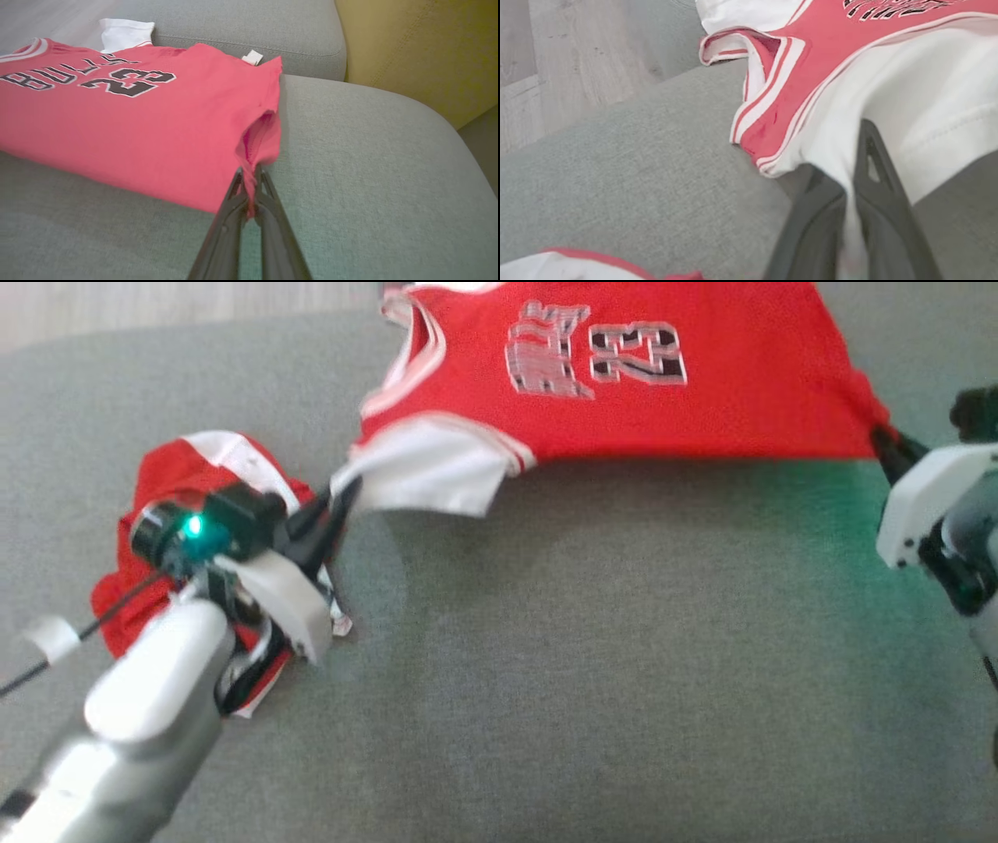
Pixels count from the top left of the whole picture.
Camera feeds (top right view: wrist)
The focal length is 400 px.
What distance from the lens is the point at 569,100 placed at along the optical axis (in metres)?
0.97

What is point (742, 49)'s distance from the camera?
0.33 meters

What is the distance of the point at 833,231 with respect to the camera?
7.5cm

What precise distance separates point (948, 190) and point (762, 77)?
143 mm

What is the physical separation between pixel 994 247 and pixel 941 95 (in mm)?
95

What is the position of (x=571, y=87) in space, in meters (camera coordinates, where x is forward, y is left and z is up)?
(1.001, 0.391, 0.123)

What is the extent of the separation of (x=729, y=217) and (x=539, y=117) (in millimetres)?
855

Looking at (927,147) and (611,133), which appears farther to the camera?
(611,133)

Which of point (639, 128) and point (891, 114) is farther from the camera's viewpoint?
point (639, 128)

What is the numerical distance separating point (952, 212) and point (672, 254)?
0.456 feet

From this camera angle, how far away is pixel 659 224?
229 mm

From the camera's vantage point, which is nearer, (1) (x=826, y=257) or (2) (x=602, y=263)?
(1) (x=826, y=257)

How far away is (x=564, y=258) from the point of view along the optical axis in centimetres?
19.9

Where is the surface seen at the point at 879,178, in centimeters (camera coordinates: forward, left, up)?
(8.6, -2.9, -0.9)

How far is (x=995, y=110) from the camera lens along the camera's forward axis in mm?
115

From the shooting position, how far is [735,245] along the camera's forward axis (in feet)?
0.67

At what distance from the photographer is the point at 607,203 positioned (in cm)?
25.3

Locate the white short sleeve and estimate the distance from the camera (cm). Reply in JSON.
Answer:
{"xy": [954, 98], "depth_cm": 11.6}
